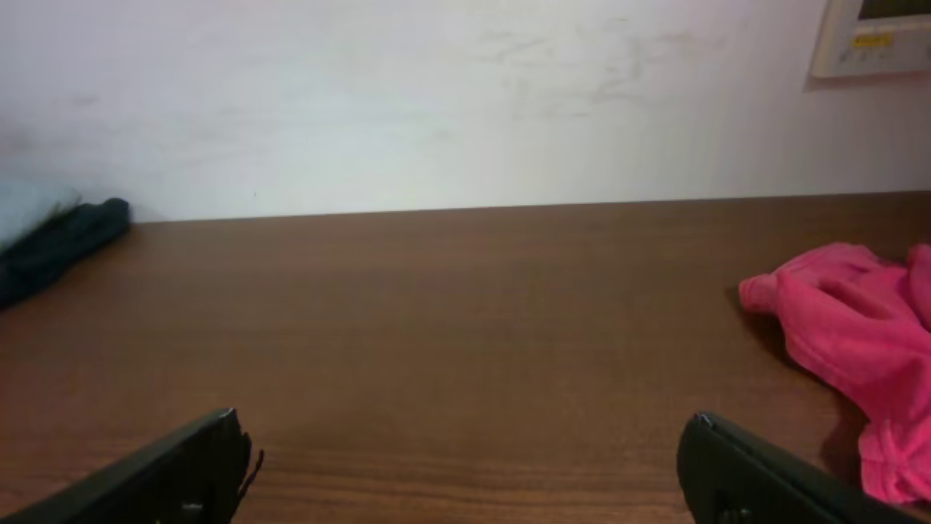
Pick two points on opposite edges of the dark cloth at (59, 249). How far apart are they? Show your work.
Actual span ≈ 5.4 cm
Opposite edges: (44, 226), (70, 265)
Apparent span = sqrt((70 - 44)^2 + (265 - 226)^2) = 47 px
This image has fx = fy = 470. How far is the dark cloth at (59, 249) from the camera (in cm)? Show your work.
Distance from the camera = focal length * actual span / apparent span = 470 * 5.4 / 47 = 54.0 cm
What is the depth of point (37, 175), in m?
0.657
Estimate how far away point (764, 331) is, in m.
0.362
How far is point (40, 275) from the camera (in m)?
0.529
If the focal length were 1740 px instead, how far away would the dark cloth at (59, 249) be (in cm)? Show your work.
Distance from the camera = focal length * actual span / apparent span = 1740 * 5.4 / 47 = 199.9 cm
